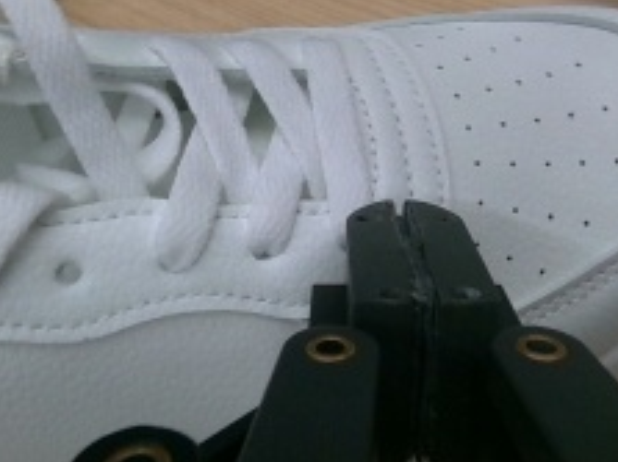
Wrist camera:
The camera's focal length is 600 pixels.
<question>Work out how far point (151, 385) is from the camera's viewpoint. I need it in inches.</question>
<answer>4.3 inches</answer>
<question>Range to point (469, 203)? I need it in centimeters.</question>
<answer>11.9 centimeters</answer>
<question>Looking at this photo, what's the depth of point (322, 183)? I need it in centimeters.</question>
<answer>11.6 centimeters</answer>
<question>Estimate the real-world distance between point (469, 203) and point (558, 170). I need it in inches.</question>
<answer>0.8 inches</answer>
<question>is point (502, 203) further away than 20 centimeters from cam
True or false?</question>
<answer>false</answer>
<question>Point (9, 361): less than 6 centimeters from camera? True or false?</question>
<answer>false</answer>
